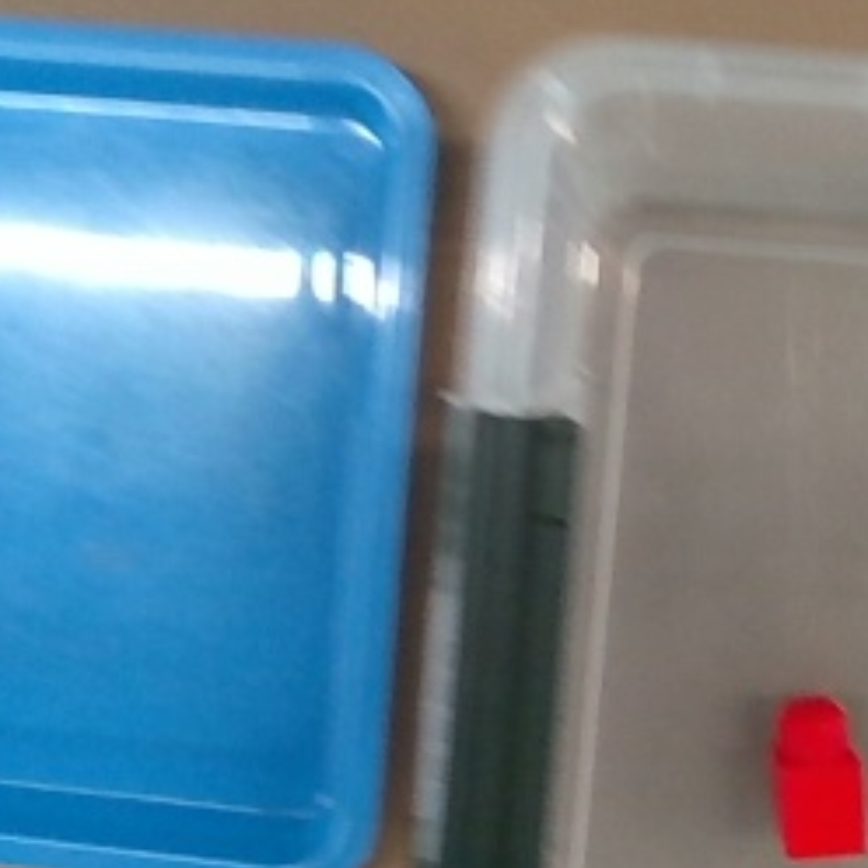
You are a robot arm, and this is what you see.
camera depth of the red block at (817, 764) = 51.2 cm.
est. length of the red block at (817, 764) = 5.9 cm.
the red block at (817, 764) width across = 3.3 cm.
